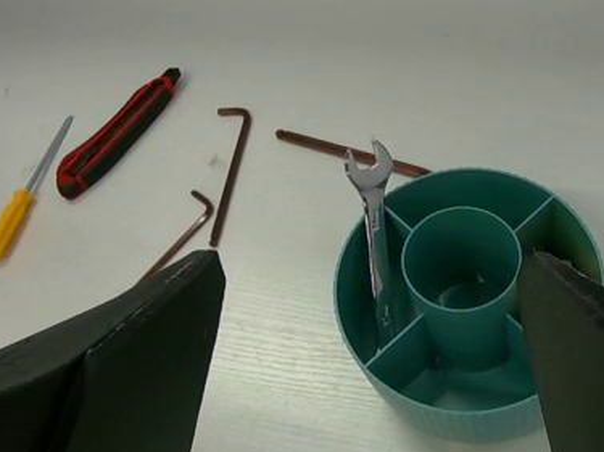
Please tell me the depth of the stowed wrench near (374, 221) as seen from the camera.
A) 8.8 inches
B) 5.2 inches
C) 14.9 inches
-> C
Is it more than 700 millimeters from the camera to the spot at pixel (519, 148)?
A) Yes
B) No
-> B
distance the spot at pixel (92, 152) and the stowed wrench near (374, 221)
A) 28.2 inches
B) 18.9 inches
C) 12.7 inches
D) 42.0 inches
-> C
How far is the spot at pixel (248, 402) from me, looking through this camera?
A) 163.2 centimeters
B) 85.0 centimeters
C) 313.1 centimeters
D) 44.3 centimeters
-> D
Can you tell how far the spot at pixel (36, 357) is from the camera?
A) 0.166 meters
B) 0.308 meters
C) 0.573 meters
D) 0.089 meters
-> D
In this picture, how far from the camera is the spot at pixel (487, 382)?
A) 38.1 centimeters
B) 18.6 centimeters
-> A
